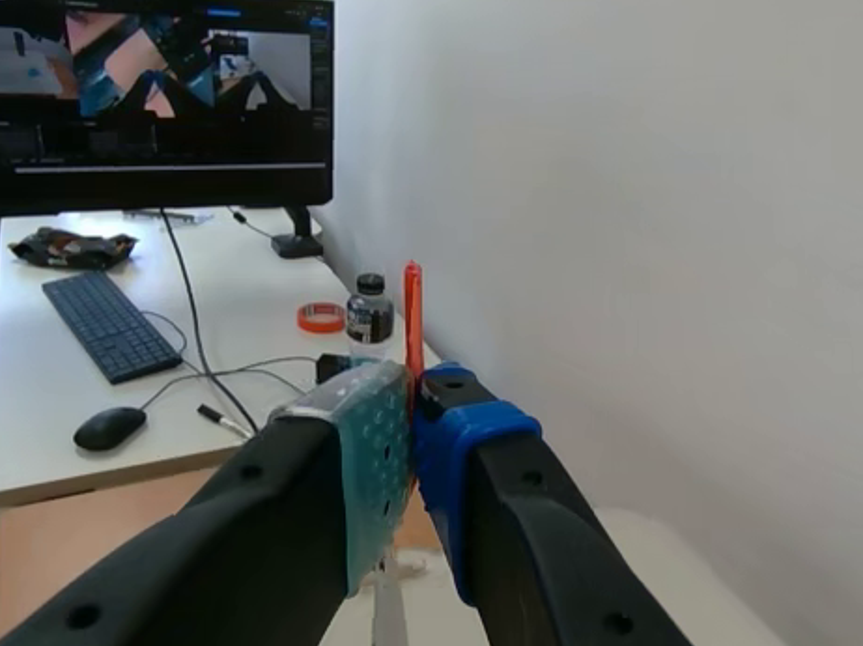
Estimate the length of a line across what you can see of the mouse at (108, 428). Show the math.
Real size ≈ 9.6 cm
Edge pixels: (77, 445), (142, 412)
Size in pixels = sqrt((142 - 77)^2 + (445 - 412)^2) = 73 px
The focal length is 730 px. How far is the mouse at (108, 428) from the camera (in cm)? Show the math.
Depth = focal length * real size / size in pixels = 730 * 9.6 / 73 = 96.0 cm
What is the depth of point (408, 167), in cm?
134.3
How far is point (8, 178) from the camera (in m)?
1.209
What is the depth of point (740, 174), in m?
0.711
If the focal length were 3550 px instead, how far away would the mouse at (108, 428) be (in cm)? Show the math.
Depth = focal length * real size / size in pixels = 3550 * 9.6 / 73 = 466.8 cm
